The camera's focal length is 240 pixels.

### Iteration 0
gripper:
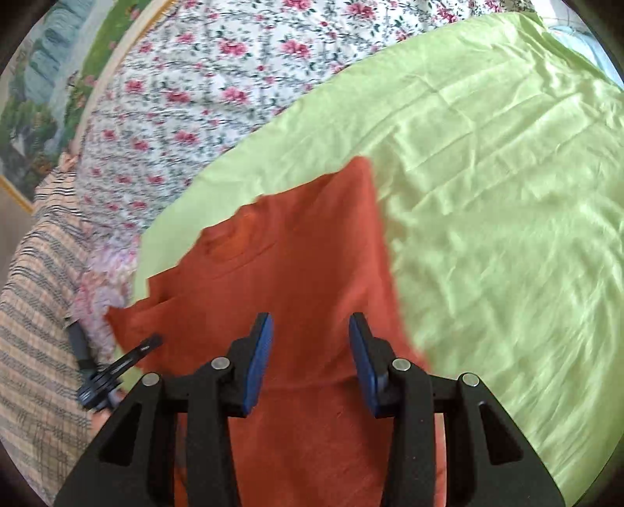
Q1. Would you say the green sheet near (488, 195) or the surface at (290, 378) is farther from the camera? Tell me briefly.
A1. The more distant is the surface at (290, 378).


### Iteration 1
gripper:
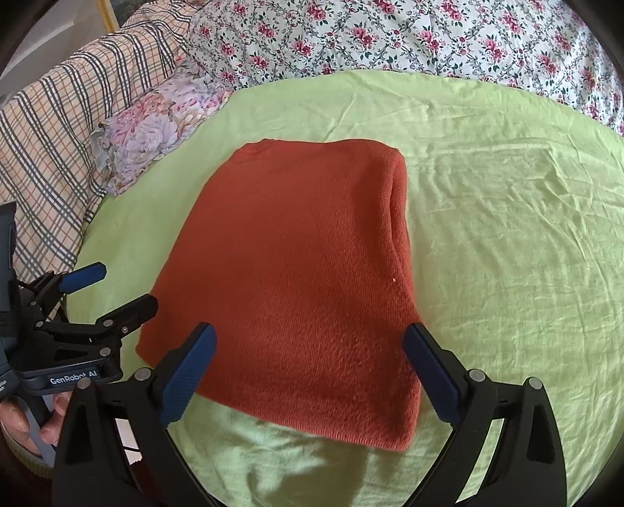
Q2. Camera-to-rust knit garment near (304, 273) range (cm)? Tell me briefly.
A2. Close to 17 centimeters.

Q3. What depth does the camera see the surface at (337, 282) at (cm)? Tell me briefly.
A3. Close to 16 centimeters.

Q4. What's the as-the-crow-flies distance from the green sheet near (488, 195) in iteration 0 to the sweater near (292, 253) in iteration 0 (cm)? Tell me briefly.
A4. Best guess: 20 centimeters.

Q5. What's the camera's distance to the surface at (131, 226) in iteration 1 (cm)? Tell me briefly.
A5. About 36 centimeters.

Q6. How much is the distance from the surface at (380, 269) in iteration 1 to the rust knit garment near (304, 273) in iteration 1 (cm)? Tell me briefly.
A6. About 5 centimeters.

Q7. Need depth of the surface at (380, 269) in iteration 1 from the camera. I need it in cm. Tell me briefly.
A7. Its depth is about 16 centimeters.

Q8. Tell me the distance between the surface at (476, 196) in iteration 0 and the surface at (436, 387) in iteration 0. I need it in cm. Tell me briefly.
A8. Looks like 15 centimeters.

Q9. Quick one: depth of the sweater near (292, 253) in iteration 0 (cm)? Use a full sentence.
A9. The camera is 26 centimeters from the sweater near (292, 253) in iteration 0.

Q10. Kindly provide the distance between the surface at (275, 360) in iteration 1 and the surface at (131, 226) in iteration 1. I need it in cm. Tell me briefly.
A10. It's about 40 centimeters.

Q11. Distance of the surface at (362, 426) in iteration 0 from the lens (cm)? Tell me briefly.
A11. Maybe 12 centimeters.

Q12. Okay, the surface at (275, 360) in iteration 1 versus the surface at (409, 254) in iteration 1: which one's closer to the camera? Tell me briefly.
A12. Looks like the surface at (275, 360) in iteration 1.

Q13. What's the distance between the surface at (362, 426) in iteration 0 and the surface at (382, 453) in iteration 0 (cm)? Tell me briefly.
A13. Approximately 2 centimeters.

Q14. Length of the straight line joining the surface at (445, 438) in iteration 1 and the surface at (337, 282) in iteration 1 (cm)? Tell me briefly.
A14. They're about 13 centimeters apart.

